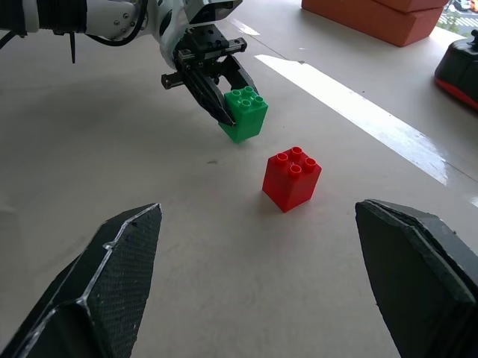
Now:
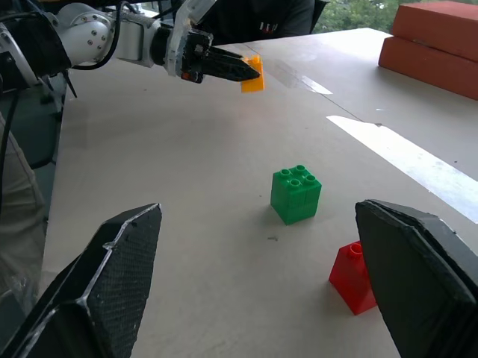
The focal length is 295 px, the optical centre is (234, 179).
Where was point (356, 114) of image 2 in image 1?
[282, 53]
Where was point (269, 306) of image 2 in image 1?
[213, 213]
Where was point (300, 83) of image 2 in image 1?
[229, 25]
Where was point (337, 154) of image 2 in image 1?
[265, 88]
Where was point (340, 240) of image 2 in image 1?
hidden
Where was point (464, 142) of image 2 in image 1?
[370, 75]
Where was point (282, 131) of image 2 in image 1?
hidden
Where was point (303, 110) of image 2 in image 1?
hidden
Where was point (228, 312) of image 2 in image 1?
[178, 222]
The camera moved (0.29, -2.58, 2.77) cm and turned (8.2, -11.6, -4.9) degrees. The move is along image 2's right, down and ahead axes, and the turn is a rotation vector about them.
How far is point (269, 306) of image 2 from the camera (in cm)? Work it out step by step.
In image 1: (213, 213)
Lens distortion: small
Corrected for the turn = (213, 213) rotated by (-8.2, 11.6, 4.9) degrees = (268, 258)
Disparity in y = 258 − 306 = -48 px
Pixels from centre = 258 − 179 = 79 px
Depth = (focal length × move down − pixels from centre × move ahead) / disparity = (295 × (-2.58) − 79 × 2.77) / (-48) = (-761.1 − 218.83) / (-48) = -979.93 / (-48) = 20.4 cm
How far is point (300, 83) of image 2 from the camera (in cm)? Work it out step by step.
In image 1: (229, 25)
Lens distortion: small
Corrected for the turn = (229, 25) rotated by (-8.2, 11.6, 4.9) degrees = (299, 75)
Disparity in y = 75 − 83 = -8 px, too small to triangulate
Estimated depth ≈ 51.0 cm
